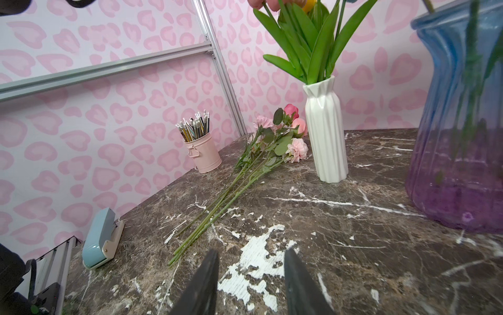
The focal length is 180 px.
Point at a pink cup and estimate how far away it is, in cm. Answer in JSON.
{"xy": [203, 152], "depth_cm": 59.2}
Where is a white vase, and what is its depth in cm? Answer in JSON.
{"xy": [323, 115], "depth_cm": 29.6}
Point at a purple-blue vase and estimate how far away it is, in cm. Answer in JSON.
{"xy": [454, 178], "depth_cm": 18.9}
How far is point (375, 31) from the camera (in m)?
0.422
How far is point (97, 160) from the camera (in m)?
0.569
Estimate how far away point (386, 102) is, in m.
0.467
